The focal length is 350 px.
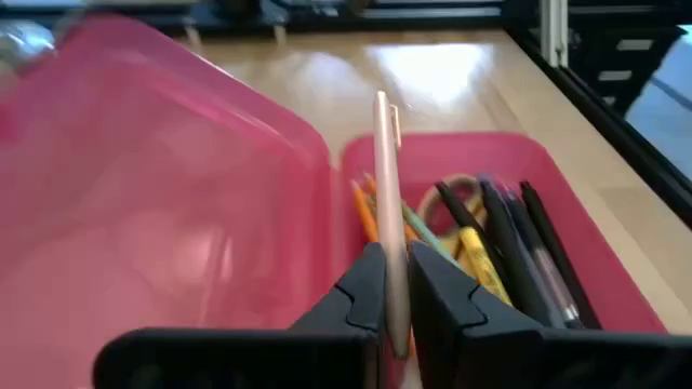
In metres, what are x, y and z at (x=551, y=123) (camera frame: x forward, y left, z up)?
(0.328, -0.191, 0.071)

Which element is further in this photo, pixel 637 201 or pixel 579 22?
pixel 579 22

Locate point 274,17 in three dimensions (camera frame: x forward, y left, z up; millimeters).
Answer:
(440, 95, 229)

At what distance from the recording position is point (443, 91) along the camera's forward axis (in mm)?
364

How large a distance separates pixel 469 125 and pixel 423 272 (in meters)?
0.274

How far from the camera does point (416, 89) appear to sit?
36.7cm

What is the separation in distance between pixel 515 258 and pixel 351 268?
0.479 feet

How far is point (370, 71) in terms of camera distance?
392mm

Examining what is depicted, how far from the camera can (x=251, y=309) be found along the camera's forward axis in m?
0.199

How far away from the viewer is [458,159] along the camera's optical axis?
24.9cm

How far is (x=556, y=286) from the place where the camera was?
0.186 metres

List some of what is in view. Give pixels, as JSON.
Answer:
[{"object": "pale pencil", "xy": [385, 185]}]

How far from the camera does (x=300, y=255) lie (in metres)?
0.224

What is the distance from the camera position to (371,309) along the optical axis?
0.065 meters

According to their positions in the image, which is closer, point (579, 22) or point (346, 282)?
point (346, 282)

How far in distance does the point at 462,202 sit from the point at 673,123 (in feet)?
7.456

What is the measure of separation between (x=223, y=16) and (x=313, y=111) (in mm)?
223

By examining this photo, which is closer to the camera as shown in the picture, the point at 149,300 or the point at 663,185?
the point at 149,300
